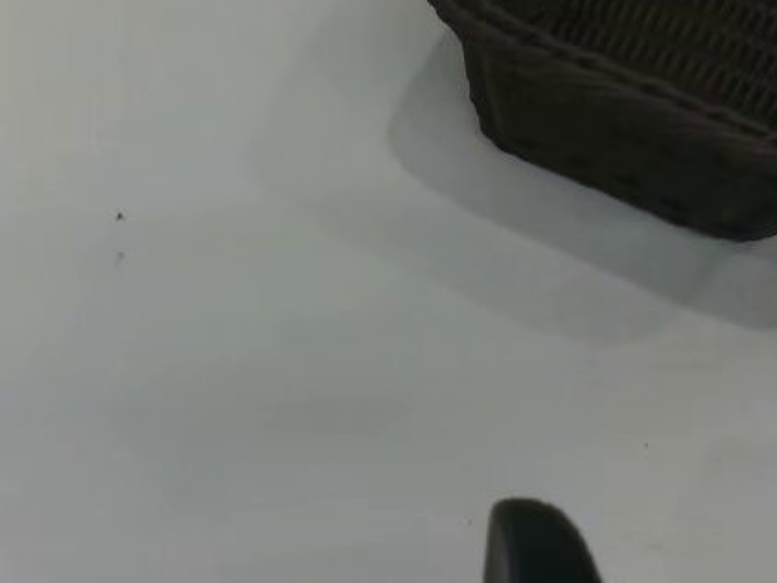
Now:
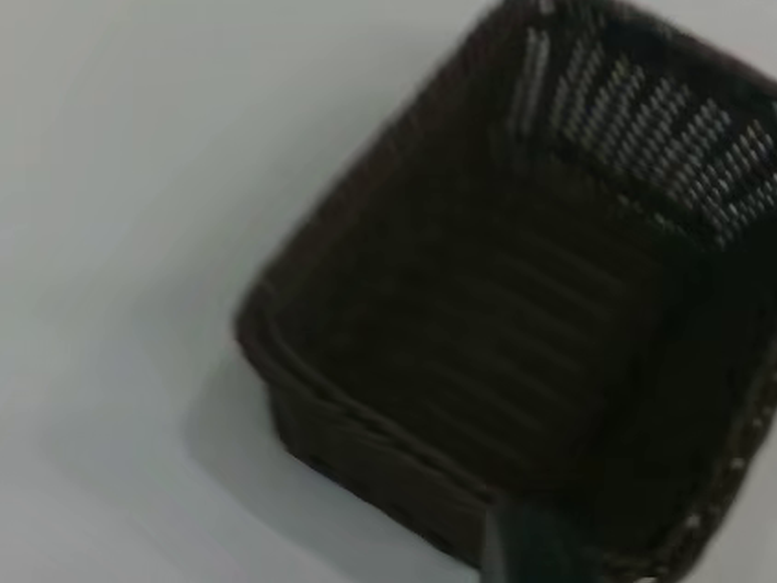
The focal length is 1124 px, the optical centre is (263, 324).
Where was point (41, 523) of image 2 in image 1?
[257, 238]
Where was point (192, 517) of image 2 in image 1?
[404, 218]
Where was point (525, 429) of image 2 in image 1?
[756, 91]
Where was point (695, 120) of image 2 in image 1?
out of view
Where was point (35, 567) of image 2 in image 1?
[258, 277]
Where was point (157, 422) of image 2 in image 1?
[358, 134]
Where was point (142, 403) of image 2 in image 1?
[341, 119]
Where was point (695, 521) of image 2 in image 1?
out of view
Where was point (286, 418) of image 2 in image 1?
[490, 98]
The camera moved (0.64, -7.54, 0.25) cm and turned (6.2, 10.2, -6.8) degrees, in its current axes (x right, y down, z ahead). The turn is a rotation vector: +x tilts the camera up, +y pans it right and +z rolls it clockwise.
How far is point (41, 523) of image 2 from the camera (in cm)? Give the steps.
Match in image 1: (257, 238)
Lens distortion: small
Corrected for the turn = (257, 238) rotated by (-6.2, -10.2, 6.8) degrees = (58, 347)
Parallax in y = 347 − 523 = -176 px
Pixels from centre = 347 − 324 = 23 px
Depth = (focal length × move down − pixels from centre × move ahead) / parallax = (1124 × (-7.54) − 23 × 0.25) / (-176) = (-8474.96 − 5.75) / (-176) = -8480.71 / (-176) = 48.2 cm
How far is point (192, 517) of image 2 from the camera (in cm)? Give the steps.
Match in image 1: (404, 218)
Lens distortion: small
Corrected for the turn = (404, 218) rotated by (-6.2, -10.2, 6.8) degrees = (207, 346)
Parallax in y = 346 − 517 = -171 px
Pixels from centre = 346 − 324 = 22 px
Depth = (focal length × move down − pixels from centre × move ahead) / parallax = (1124 × (-7.54) − 22 × 0.25) / (-171) = (-8474.96 − 5.5) / (-171) = -8480.46 / (-171) = 49.6 cm
